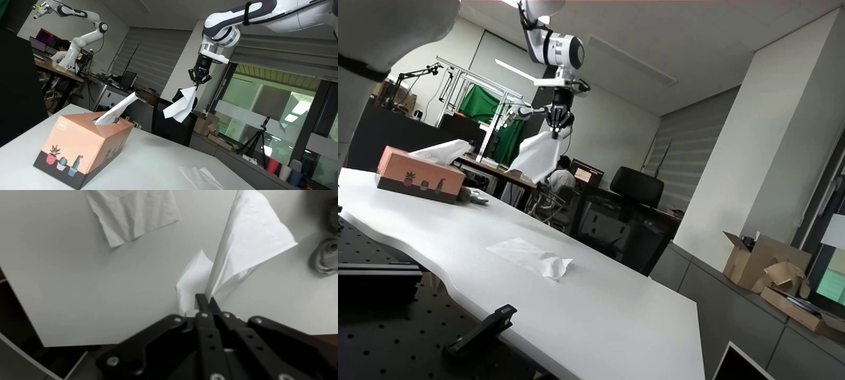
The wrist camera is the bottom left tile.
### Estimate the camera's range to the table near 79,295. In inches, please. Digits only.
25.6

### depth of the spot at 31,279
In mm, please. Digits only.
652

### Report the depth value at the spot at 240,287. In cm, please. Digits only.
55.1

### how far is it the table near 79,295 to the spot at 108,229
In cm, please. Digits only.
25.8

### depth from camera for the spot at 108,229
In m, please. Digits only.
0.537

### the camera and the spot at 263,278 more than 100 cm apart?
no

